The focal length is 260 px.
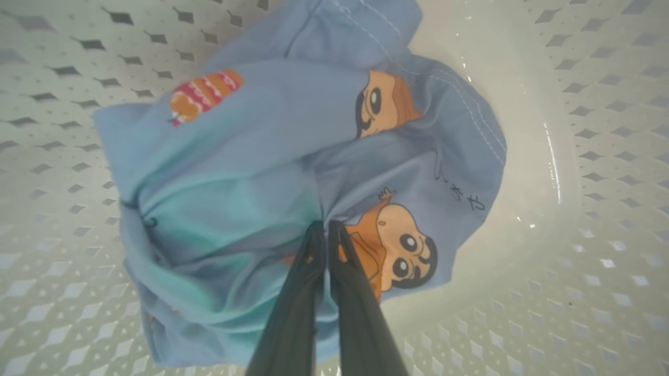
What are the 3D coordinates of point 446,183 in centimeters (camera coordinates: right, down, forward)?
(5.5, -0.9, 12.4)

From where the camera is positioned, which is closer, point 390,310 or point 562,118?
point 562,118

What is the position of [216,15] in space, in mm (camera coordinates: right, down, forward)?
(-43, -69, 91)

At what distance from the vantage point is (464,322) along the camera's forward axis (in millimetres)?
153

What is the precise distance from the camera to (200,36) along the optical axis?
0.314ft

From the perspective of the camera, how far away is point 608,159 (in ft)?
0.40

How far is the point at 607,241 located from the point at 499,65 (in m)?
0.11

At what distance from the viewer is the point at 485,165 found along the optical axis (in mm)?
131

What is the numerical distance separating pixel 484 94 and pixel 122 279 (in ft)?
0.71

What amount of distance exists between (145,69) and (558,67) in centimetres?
18.6

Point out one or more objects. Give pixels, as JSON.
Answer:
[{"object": "clothes", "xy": [251, 156]}]

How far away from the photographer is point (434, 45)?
0.13 m

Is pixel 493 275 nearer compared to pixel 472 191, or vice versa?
pixel 472 191

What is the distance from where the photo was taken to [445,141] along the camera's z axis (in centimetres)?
12.8

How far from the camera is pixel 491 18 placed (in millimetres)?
123

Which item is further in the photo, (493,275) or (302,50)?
(493,275)

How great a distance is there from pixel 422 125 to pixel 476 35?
5.7 centimetres

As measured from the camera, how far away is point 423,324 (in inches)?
6.51
